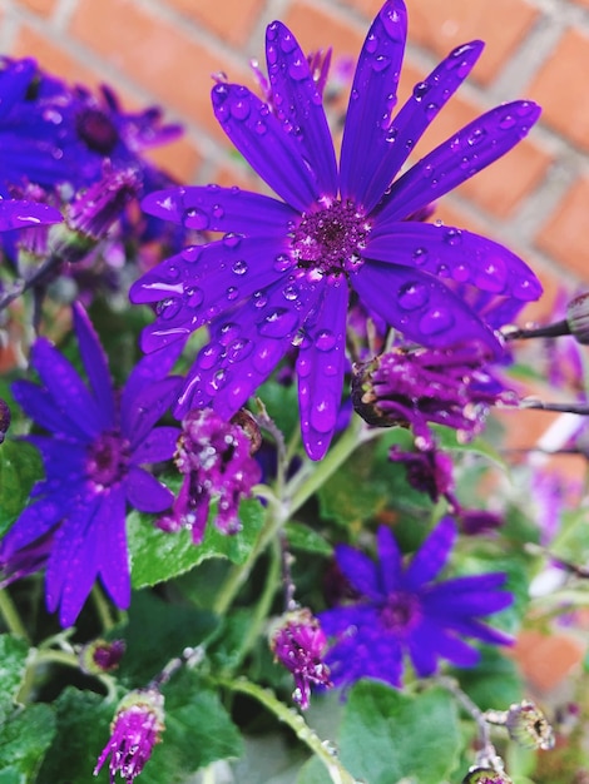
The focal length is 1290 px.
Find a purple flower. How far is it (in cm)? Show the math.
Pixel: (410, 610)
Opposite edges: (330, 635), (503, 580)
Size in the image = √((503 − 330)² + (635 − 580)²) = 182 px
True size ≈ 4.3 cm
Distance from the camera = focal length × true size / size in the image = 1290 × 4.3 / 182 = 30.5 cm
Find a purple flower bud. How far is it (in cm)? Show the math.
Pixel: (302, 653)
Opposite edges: (293, 610), (307, 706)
Size in the image = √((307 − 293)² + (706 − 610)²) = 97 px
True size ≈ 1.9 cm
Distance from the camera = focal length × true size / size in the image = 1290 × 1.9 / 97 = 25.3 cm
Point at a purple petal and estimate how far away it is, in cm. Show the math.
Pixel: (322, 370)
Opposite edges: (312, 459), (333, 281)
Size in the image = √((333 − 312)² + (459 − 281)²) = 179 px
True size ≈ 3.0 cm
Distance from the camera = focal length × true size / size in the image = 1290 × 3.0 / 179 = 21.6 cm
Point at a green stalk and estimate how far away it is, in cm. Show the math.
Pixel: (296, 728)
Opposite edges: (239, 678), (357, 783)
Size in the image = √((357 − 239)² + (783 − 678)²) = 158 px
True size ≈ 3.0 cm
Distance from the camera = focal length × true size / size in the image = 1290 × 3.0 / 158 = 24.5 cm
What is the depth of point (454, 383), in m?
0.207
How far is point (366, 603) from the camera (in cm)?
31.4
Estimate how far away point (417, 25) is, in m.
0.446
